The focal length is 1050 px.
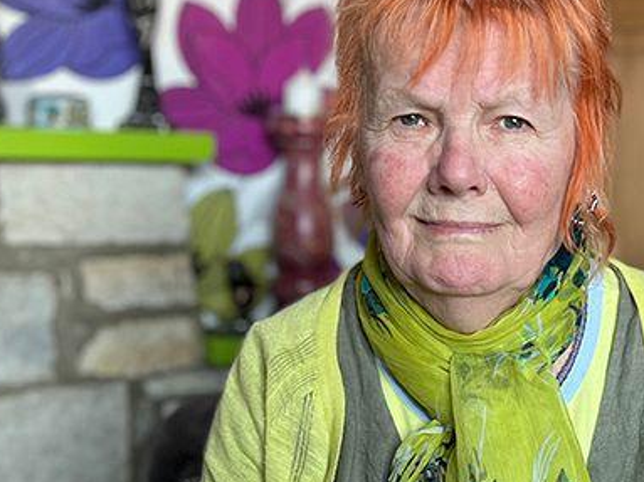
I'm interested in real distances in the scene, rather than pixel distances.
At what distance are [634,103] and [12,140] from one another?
128 cm

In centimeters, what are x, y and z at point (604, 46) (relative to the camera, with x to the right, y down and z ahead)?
(23, -16, 83)

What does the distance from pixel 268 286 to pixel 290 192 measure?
0.82 ft

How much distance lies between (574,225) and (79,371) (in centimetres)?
127

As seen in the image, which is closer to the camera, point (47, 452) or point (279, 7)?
point (47, 452)

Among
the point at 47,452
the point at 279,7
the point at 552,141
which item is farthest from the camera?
the point at 279,7

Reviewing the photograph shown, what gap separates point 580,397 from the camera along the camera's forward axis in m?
0.87

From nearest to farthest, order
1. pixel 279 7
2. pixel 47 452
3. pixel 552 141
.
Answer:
pixel 552 141 → pixel 47 452 → pixel 279 7

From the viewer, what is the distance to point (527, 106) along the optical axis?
801mm

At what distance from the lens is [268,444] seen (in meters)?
0.90

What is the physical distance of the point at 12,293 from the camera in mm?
1861

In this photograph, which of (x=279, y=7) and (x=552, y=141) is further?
(x=279, y=7)

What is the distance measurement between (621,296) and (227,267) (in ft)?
4.92

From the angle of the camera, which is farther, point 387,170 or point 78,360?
point 78,360

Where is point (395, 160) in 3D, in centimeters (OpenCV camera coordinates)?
(6, -6, 83)

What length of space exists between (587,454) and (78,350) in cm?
126

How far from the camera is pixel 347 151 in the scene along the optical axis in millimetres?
901

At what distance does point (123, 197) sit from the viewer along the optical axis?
196cm

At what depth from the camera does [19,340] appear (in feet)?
6.13

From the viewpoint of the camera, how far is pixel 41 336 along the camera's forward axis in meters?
1.89

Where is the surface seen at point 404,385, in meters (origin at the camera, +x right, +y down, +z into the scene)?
(0.07, 0.13, 0.91)

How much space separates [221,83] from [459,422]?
1602mm

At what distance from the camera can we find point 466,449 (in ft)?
2.72
